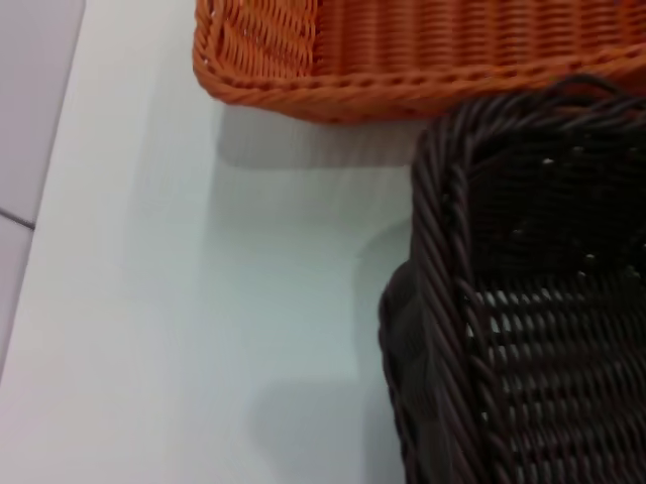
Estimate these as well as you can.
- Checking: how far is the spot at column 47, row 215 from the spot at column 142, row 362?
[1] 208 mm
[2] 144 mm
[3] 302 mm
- [2] 144 mm
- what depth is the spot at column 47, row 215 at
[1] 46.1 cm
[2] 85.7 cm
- [1] 46.1 cm
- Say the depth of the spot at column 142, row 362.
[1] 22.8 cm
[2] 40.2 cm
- [2] 40.2 cm
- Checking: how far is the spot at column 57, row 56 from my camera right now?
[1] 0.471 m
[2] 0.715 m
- [1] 0.471 m
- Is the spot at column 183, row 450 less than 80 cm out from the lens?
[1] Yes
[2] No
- [1] Yes
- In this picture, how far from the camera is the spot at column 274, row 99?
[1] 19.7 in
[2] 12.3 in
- [2] 12.3 in
